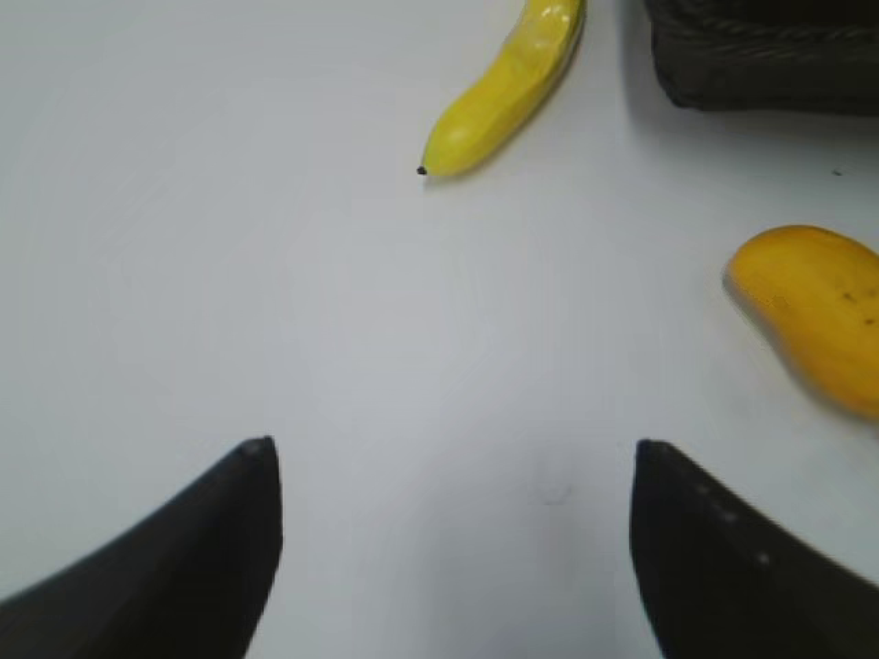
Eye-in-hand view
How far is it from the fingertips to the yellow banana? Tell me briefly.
Around 284 mm, I'd say.

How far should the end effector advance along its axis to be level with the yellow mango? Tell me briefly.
198 mm from the fingertips.

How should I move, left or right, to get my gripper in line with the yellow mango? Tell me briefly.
right

